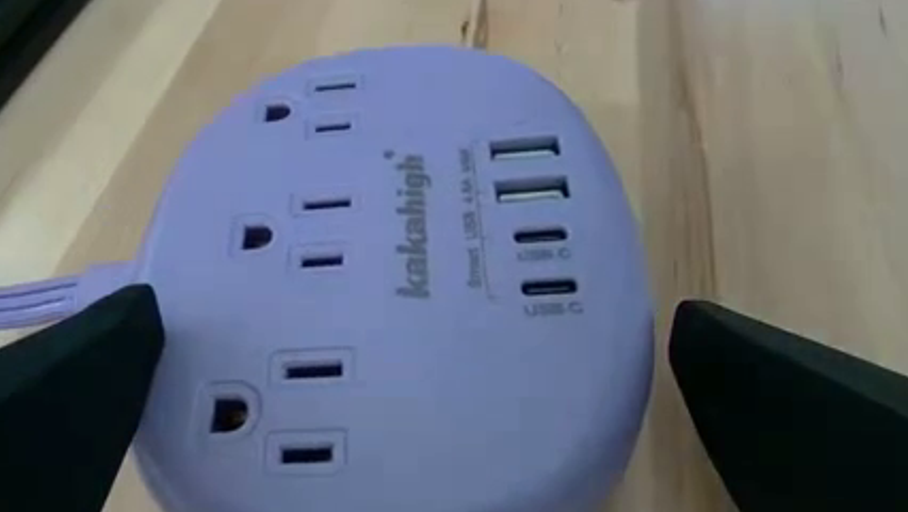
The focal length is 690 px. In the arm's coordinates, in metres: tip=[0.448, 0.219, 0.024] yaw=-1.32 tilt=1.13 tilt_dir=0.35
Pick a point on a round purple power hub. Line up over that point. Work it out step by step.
Round purple power hub: pixel (393, 286)
Going straight down, the gripper lands at: (422, 343)
Offset right in the image ≈ -0.004 m
Offset up in the image ≈ 0.010 m
Image right, in the arm's axes = (cos(yaw), sin(yaw)) = (cos(-1.32), sin(-1.32)) = (0.248, -0.969)
Image up, in the arm's axes = (-sin(yaw), cos(yaw)) = (0.969, 0.248)
Move = offset right × image right + offset up × image up = -0.004 × (0.248, -0.969) + 0.010 × (0.969, 0.248) = (0.009, 0.006) m
New position = tip + move = (0.448, 0.219) + (0.009, 0.006) = (0.457, 0.225) m
Length of the move = √(0.009² + 0.006²) = 0.011 m
Lined up before moving (within 0.02 m)? 0.011 < 0.02, so yes
